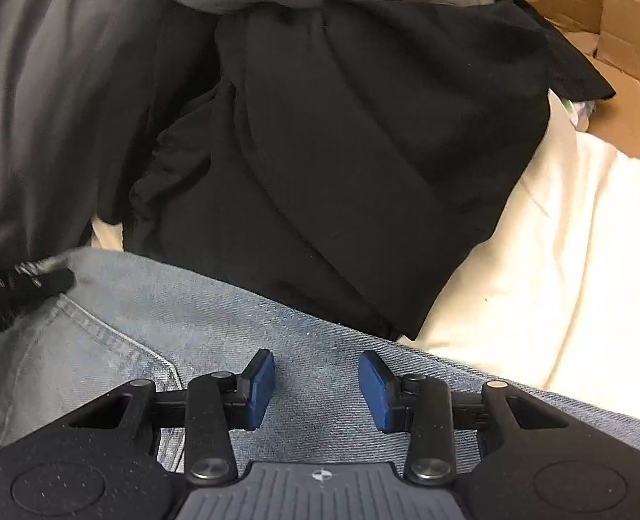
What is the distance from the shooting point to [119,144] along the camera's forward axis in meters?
0.21

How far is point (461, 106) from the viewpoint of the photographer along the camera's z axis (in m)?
0.15

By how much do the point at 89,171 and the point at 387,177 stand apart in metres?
0.20

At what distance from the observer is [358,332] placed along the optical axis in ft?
0.49

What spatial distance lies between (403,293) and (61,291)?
0.741ft

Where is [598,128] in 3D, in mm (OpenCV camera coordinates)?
(231, -115, 233)

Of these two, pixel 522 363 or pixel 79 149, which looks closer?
pixel 522 363

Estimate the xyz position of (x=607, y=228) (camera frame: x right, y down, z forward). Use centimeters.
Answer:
(16.4, -2.1, 16.7)

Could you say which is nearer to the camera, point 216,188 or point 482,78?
point 482,78

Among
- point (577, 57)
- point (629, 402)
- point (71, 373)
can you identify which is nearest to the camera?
point (629, 402)

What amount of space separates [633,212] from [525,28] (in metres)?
0.13

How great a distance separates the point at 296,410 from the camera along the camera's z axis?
14.7cm

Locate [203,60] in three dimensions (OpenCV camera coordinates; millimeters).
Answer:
(-72, -126, 201)

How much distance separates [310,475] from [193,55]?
0.23m

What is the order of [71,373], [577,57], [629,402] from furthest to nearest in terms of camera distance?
[577,57] > [71,373] > [629,402]

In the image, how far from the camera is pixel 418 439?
0.07 metres

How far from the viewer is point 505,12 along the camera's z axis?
0.13m

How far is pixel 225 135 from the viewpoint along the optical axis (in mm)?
192

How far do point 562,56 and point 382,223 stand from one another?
0.25 m

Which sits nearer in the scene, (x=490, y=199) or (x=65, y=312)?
(x=490, y=199)

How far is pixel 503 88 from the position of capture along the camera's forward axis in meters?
0.14

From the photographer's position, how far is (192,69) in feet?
0.66

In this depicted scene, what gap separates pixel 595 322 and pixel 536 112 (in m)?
0.10
